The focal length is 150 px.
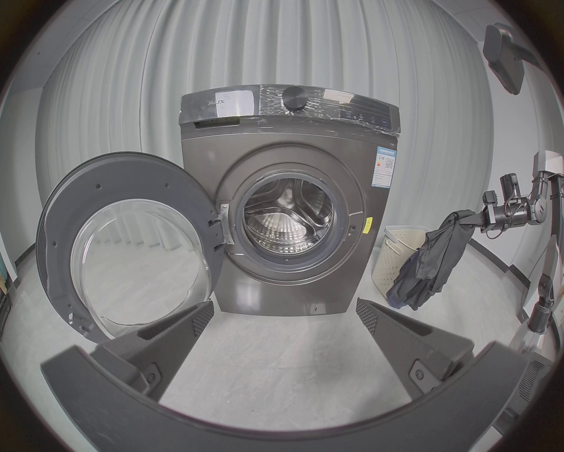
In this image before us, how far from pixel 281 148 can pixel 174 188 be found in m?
0.266

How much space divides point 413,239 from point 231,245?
1078 millimetres

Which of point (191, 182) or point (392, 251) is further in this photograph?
point (392, 251)

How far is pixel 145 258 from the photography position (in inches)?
36.25

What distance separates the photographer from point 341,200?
1.374ft

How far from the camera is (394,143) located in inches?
13.03

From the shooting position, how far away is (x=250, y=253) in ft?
1.630

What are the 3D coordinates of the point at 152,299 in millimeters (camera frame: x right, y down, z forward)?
(-721, 410, 638)

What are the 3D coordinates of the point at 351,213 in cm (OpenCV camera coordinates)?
(20.9, -3.7, 43.5)

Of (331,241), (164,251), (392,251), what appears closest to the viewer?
(331,241)

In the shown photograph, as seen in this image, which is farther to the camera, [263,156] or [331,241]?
[331,241]

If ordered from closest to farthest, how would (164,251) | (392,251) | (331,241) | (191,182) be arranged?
(191,182) → (331,241) → (392,251) → (164,251)

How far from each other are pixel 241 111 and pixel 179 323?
400 millimetres

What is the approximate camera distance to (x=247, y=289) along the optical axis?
564 millimetres

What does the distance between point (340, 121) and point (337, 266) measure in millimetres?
448

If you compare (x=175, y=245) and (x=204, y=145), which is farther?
(x=175, y=245)

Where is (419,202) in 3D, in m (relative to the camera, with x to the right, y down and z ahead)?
(1.218, -0.203, 1.050)

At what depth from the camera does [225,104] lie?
0.293 metres

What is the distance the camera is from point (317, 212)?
75.3cm

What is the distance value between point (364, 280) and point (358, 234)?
1.936ft

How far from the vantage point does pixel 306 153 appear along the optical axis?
36.4 cm

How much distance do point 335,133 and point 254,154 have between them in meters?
0.212

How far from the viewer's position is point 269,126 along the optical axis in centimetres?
32.4
